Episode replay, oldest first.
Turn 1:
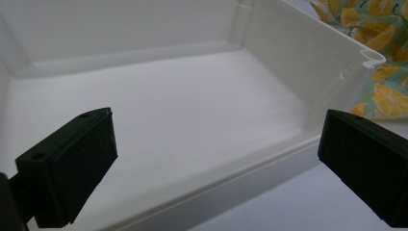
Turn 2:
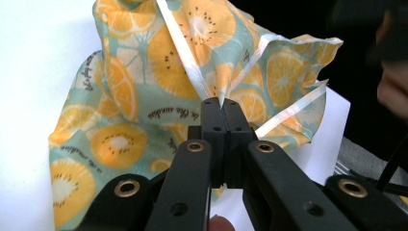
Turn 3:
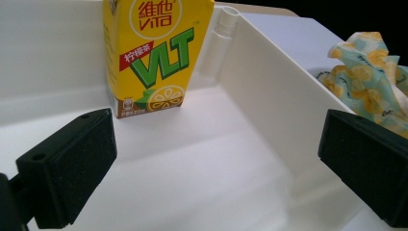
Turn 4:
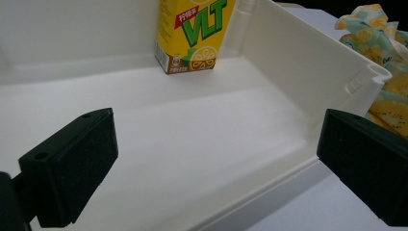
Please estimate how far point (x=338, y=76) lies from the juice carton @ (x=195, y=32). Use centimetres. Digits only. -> 14.6
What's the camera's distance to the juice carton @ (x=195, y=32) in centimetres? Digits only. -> 21.3
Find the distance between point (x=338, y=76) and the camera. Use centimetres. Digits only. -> 20.1
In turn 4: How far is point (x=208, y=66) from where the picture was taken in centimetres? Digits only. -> 25.3
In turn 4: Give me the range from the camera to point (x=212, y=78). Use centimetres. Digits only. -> 25.0
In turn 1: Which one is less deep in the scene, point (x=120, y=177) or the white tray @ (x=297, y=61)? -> point (x=120, y=177)
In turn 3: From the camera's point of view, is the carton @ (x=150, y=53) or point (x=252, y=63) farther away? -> point (x=252, y=63)
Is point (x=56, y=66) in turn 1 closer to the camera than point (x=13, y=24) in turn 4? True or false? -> False
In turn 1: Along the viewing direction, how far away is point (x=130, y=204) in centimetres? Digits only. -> 14.1
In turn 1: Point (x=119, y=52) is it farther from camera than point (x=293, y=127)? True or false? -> True
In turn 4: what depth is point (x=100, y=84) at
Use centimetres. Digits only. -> 20.5
